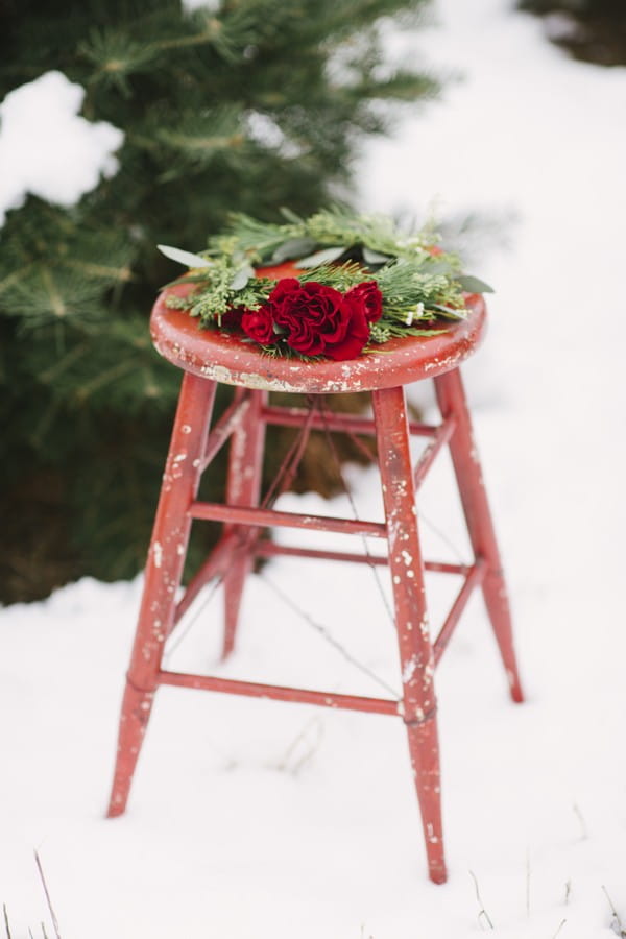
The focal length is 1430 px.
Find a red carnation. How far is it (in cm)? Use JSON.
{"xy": [319, 318], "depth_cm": 127.6}
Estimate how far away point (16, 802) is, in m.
1.56
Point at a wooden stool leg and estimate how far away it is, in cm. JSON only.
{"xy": [409, 618], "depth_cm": 138.0}
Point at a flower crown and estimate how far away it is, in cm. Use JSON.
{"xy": [321, 283], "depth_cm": 135.6}
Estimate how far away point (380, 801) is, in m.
1.58
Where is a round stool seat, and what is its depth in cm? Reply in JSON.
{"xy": [310, 376], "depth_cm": 128.3}
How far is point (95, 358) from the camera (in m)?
1.87
